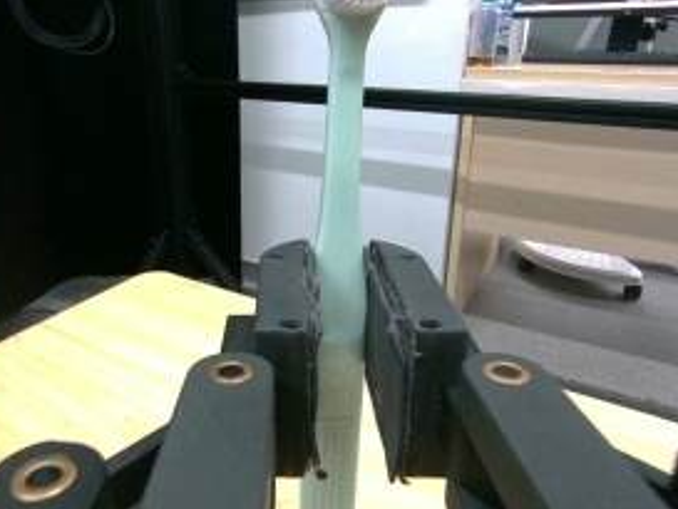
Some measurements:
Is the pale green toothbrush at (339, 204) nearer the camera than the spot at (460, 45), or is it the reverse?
The pale green toothbrush at (339, 204) is in front.
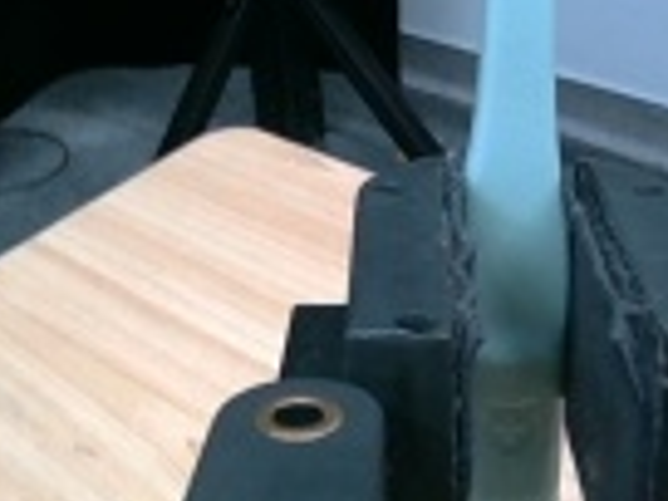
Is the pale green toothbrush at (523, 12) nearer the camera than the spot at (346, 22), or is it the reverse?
The pale green toothbrush at (523, 12) is in front.
